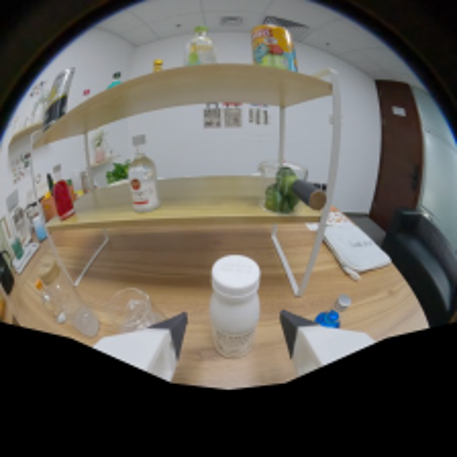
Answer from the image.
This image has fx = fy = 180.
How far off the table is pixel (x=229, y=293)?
141 mm
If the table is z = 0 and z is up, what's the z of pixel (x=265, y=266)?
0 mm
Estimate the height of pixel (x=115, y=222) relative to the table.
157 mm
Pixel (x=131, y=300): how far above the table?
56 mm
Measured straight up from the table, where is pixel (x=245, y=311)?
117 mm
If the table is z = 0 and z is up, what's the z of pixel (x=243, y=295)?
139 mm
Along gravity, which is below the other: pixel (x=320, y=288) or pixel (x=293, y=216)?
pixel (x=320, y=288)
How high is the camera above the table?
247 mm
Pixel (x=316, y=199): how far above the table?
200 mm
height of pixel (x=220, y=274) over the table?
149 mm
